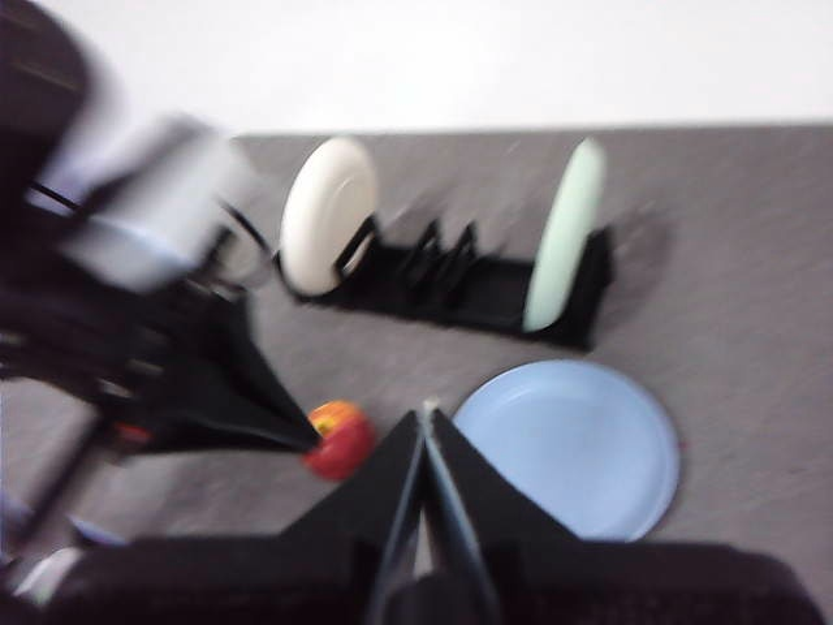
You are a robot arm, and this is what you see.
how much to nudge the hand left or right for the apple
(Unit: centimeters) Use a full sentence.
The off-center distance of the apple from the gripper centerline is 7.4 cm to the left.
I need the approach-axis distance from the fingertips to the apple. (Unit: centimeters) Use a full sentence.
Looking down the gripper's axis, the fingertips are behind the apple by 36.0 cm.
